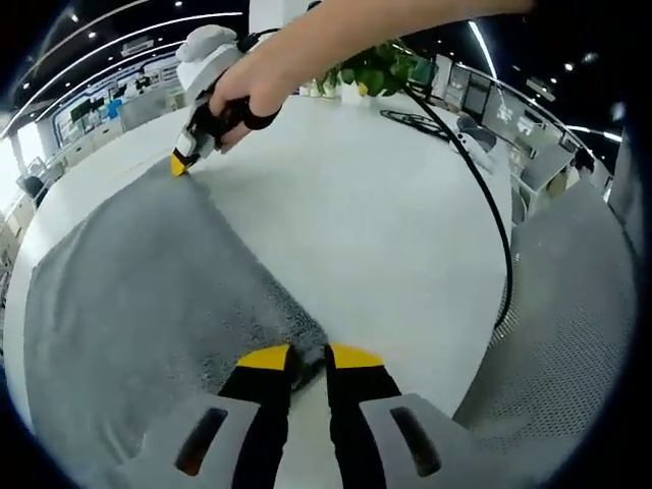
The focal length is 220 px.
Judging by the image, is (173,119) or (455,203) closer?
(455,203)

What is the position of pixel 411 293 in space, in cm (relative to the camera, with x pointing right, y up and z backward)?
(7.1, -3.5, -15.5)

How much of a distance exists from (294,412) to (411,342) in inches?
3.46

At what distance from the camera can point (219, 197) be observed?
21.7 cm

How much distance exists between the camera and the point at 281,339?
0.386 feet

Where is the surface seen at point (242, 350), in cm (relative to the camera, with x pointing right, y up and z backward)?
(-4.5, -6.0, -11.1)

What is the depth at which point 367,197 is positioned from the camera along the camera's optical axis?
9.24 inches

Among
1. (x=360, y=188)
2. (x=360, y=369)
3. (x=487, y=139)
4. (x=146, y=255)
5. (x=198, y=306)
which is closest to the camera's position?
(x=360, y=369)

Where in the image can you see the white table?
(367, 203)

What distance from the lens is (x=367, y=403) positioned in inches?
2.26

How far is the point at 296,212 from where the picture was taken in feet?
0.681

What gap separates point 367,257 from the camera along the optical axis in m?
0.177

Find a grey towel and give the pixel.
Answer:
(132,307)

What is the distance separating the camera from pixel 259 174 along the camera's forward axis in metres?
0.251

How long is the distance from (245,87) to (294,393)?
0.222 m

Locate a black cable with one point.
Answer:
(491, 203)

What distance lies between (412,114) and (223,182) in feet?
2.477

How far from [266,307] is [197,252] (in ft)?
0.264

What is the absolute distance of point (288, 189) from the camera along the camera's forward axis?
0.232 m

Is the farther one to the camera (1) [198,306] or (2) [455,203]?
(2) [455,203]
